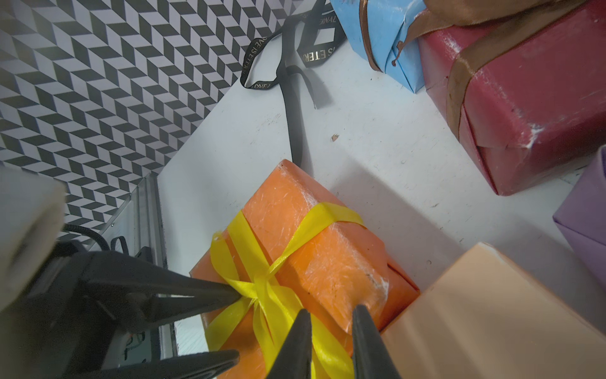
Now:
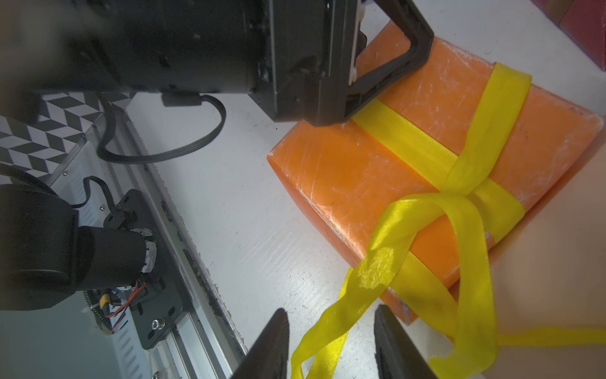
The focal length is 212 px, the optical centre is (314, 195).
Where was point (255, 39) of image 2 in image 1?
moved
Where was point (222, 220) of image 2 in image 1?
hidden
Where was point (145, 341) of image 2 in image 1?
out of view
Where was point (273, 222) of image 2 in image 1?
hidden
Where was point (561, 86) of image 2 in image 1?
[461, 209]
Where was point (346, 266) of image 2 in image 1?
hidden
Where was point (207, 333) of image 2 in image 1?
out of view
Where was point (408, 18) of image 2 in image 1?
moved
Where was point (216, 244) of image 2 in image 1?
hidden
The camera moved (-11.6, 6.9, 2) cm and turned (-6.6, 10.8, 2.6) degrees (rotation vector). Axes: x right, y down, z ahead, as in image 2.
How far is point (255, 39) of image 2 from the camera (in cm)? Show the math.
In image 1: it moved, so can't triangulate
Depth by eye: about 8.3 cm
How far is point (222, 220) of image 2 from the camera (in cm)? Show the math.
In image 1: hidden, so can't triangulate
Depth by eye: about 25.2 cm
